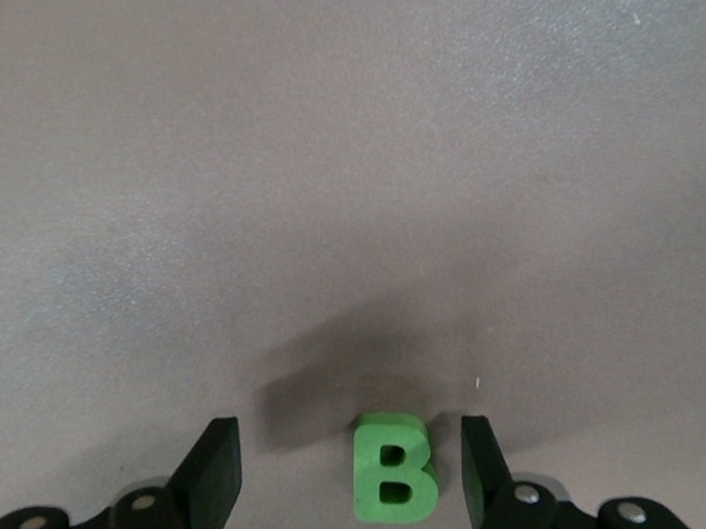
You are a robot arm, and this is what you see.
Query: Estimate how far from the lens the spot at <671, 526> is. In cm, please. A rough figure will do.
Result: 10 centimetres
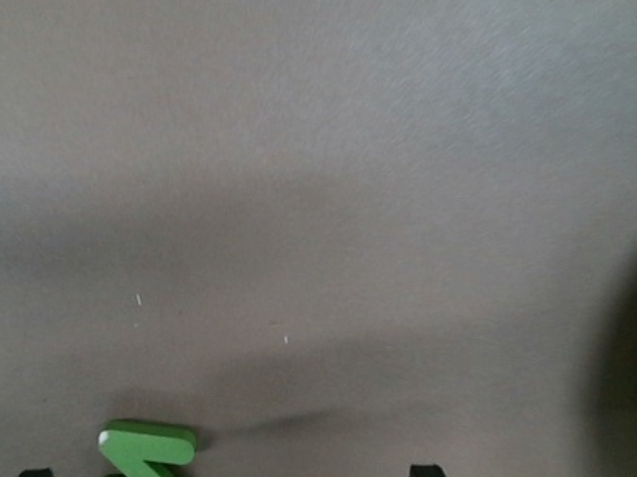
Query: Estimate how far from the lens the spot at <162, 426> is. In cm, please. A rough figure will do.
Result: 19 centimetres
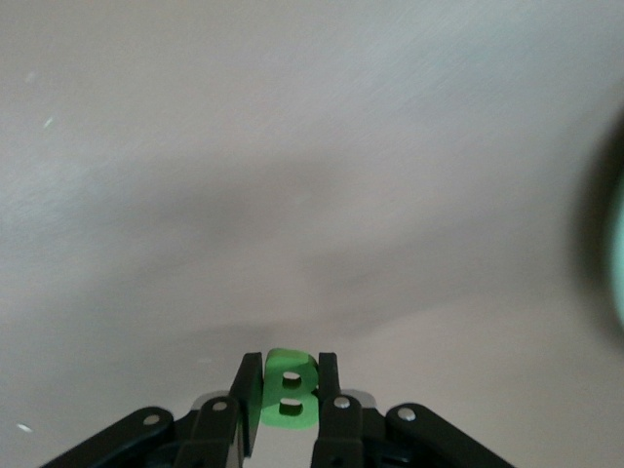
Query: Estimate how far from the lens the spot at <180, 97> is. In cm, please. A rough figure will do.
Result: 18 centimetres
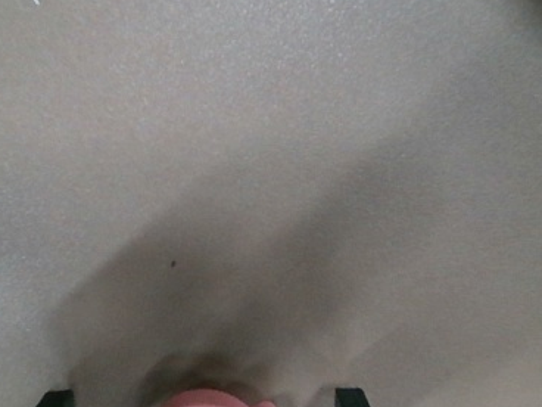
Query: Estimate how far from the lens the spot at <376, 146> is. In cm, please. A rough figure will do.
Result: 15 centimetres
